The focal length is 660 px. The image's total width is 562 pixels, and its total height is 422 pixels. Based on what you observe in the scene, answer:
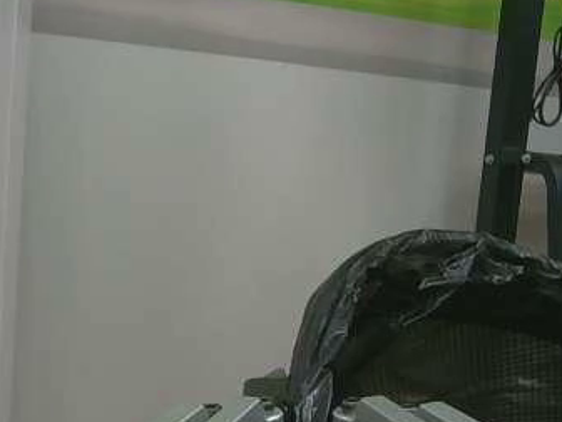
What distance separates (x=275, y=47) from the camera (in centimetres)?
93.6

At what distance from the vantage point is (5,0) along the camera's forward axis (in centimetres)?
43.8

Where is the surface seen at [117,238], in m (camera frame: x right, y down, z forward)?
(-0.224, 0.038, 0.898)

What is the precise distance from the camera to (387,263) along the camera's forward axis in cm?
25.6

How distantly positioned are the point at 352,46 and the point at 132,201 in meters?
0.385

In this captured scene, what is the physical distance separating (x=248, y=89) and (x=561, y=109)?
1.495ft

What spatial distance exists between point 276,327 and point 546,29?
2.052 feet

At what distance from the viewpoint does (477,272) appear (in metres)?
0.273

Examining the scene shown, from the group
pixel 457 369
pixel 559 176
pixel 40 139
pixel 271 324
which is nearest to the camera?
pixel 457 369

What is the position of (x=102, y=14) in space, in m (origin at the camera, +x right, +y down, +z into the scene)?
(-0.235, -0.258, 0.870)

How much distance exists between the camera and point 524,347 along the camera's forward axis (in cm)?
30.1

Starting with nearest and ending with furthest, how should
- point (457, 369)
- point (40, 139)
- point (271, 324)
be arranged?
1. point (457, 369)
2. point (40, 139)
3. point (271, 324)

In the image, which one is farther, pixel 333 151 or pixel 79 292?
pixel 333 151

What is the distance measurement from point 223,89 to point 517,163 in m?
0.405

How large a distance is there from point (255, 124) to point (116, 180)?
20.8 centimetres

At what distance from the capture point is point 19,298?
86.7cm

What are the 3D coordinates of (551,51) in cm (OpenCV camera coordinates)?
(41.8, -24.7, 103.6)

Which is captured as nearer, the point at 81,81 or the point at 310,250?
the point at 81,81

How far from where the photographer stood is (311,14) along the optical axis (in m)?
0.947

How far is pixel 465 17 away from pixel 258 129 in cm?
36.5

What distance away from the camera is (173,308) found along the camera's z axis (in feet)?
3.037

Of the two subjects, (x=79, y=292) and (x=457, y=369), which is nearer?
(x=457, y=369)

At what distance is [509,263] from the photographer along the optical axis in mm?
281
